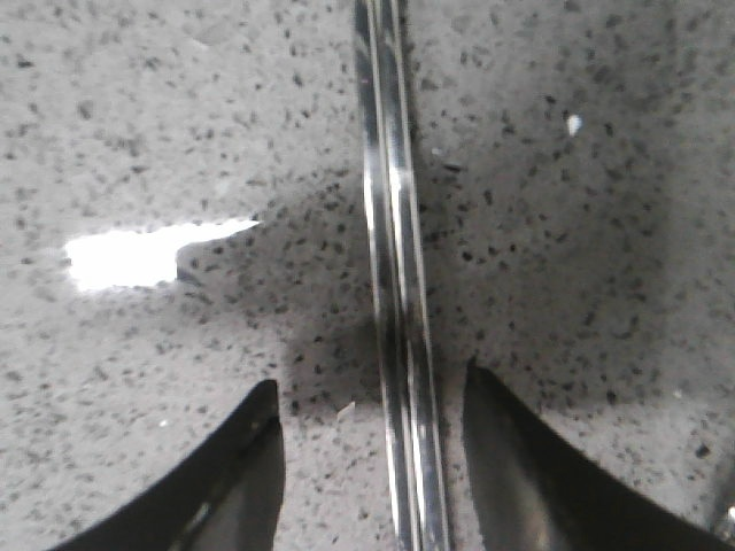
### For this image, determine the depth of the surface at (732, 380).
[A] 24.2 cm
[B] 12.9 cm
[B] 12.9 cm

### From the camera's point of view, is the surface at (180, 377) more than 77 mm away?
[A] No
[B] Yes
[B] Yes

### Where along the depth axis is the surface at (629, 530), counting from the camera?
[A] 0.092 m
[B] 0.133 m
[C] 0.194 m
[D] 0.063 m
[D] 0.063 m

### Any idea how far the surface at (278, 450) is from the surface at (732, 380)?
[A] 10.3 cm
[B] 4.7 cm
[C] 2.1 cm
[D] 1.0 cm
[A] 10.3 cm

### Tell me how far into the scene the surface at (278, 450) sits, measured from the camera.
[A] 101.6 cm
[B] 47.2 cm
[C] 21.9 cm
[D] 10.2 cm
[D] 10.2 cm

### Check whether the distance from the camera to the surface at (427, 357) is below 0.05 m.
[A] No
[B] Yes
[A] No

